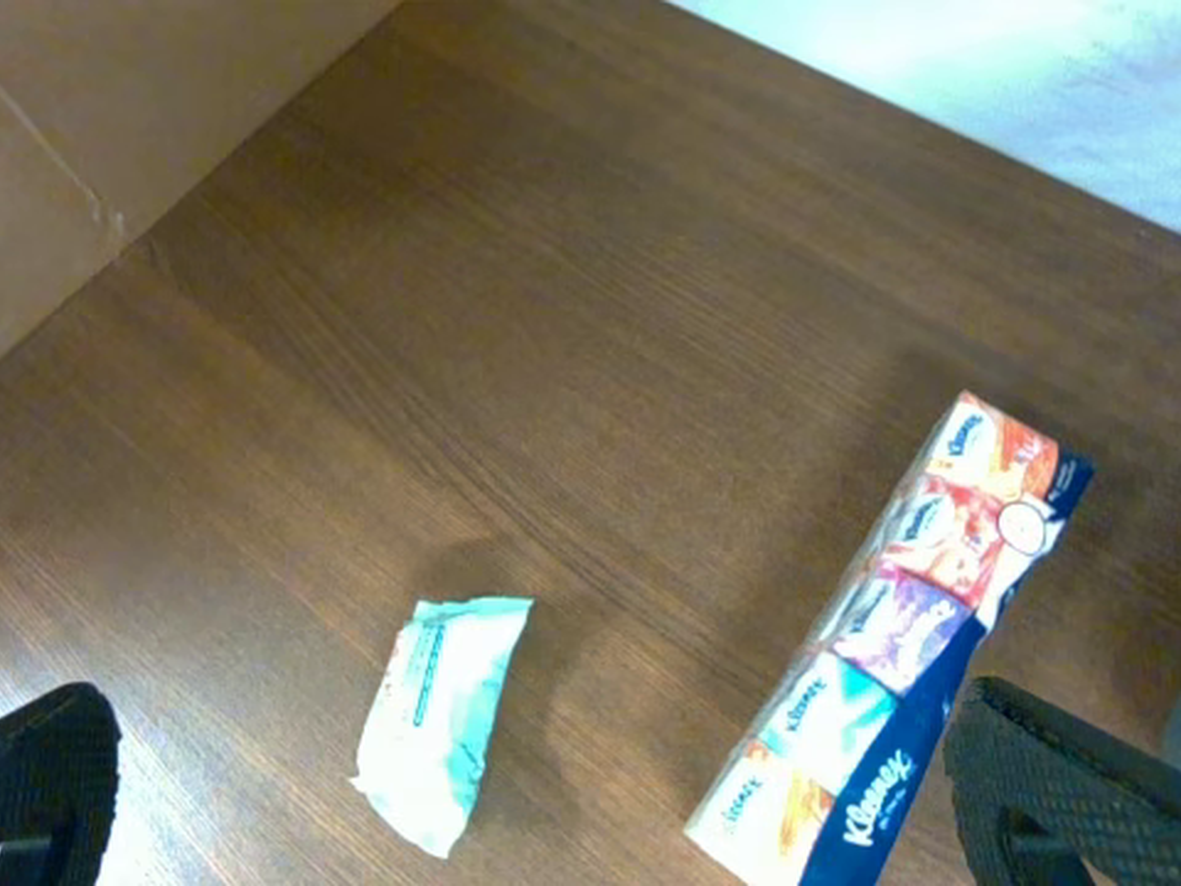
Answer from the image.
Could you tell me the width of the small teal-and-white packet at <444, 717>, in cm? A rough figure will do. Roughly 6 cm.
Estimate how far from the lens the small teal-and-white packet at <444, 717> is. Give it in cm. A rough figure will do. 39 cm.
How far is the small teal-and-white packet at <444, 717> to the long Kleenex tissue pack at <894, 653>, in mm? Around 215 mm.
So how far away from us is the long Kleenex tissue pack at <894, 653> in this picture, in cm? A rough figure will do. 37 cm from the camera.
